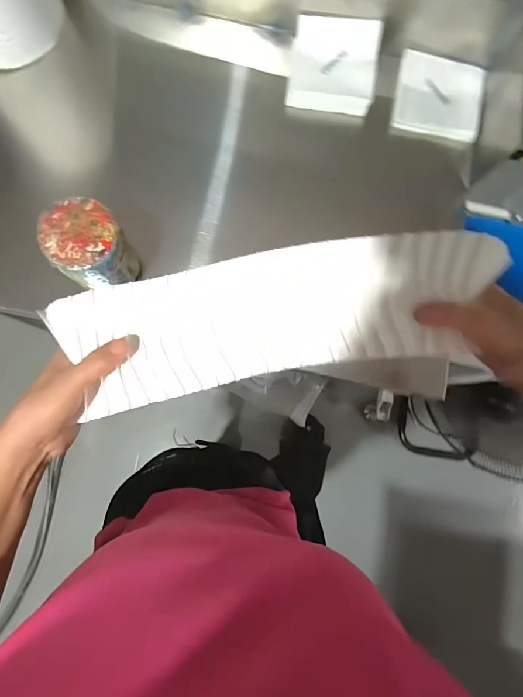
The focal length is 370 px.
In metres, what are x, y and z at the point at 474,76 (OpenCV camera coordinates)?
(0.318, -0.406, 0.545)

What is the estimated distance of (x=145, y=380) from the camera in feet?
1.09

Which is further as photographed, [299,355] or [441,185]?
[441,185]

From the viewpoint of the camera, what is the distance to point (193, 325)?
33.5 cm

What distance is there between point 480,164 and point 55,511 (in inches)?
58.76

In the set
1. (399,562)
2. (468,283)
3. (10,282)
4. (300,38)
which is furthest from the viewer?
(399,562)

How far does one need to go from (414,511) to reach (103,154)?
1388mm

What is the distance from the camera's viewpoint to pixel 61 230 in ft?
1.29

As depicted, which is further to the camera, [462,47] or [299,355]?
[462,47]

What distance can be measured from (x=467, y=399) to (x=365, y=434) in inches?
15.25

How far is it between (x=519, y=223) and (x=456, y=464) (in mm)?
902

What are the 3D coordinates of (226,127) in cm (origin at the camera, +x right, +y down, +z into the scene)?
(-11.5, -73.3, 121.0)

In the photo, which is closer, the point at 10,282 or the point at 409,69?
the point at 409,69

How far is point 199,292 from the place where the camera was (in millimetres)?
335

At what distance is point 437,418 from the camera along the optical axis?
4.023 feet

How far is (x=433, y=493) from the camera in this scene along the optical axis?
1234 mm

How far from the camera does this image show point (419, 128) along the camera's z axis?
0.54m

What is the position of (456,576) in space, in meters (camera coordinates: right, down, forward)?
(0.600, 0.703, 1.128)

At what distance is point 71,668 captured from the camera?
6.76 inches

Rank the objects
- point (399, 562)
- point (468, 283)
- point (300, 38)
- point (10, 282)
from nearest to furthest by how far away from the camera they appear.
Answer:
point (468, 283), point (300, 38), point (10, 282), point (399, 562)

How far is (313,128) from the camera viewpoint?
0.61m

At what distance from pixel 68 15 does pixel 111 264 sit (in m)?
0.49

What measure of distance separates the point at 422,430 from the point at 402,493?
0.24 metres
